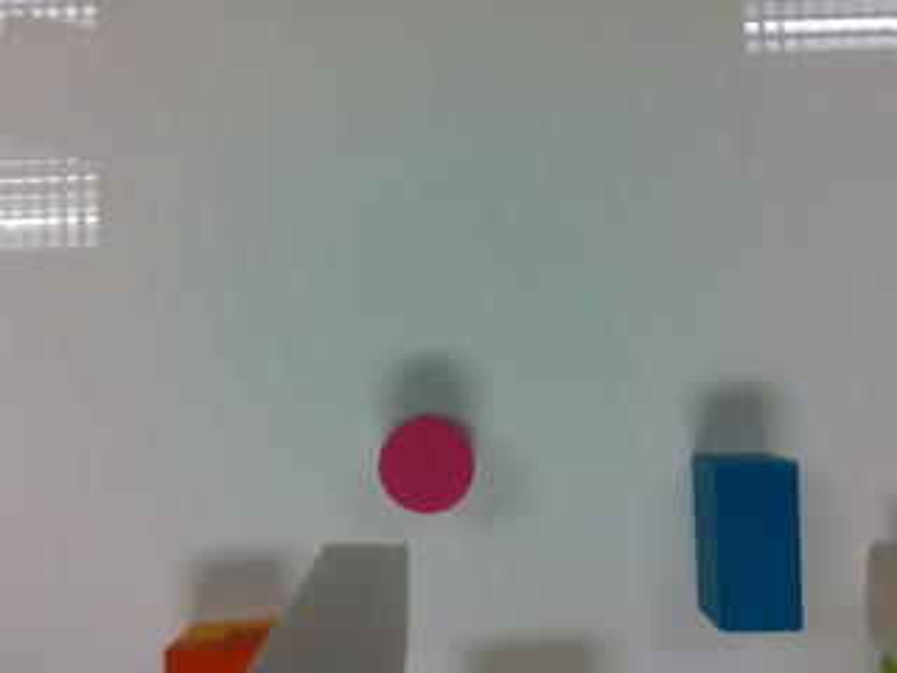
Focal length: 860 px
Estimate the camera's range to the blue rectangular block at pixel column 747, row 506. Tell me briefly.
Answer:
Roughly 30.5 cm from the viewpoint.
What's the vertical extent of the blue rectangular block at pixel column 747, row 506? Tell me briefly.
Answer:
I'd say 2.7 cm.
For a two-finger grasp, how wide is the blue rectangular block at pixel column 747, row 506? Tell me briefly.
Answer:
I'd put it at 3.7 cm.
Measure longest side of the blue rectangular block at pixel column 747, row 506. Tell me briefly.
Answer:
Roughly 6.0 cm at its longest.
